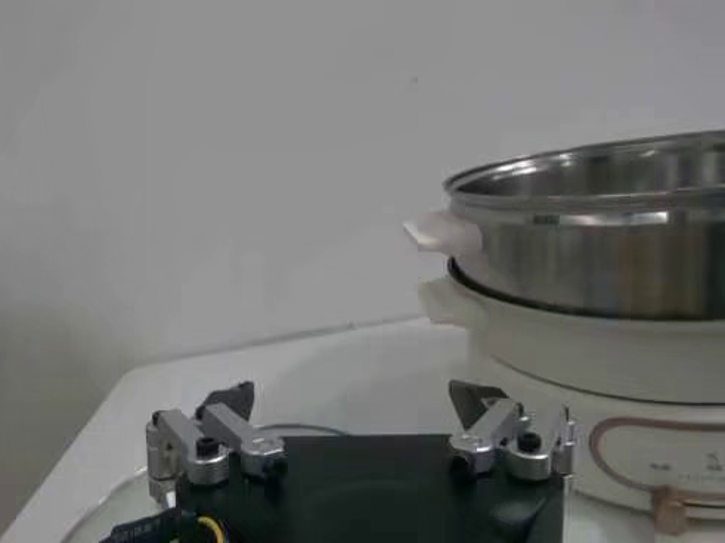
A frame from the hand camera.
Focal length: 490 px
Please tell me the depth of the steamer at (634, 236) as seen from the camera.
27.4 cm
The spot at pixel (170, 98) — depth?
59.7 cm
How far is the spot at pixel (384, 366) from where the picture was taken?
58.3 cm
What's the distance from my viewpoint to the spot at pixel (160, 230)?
64.0 cm
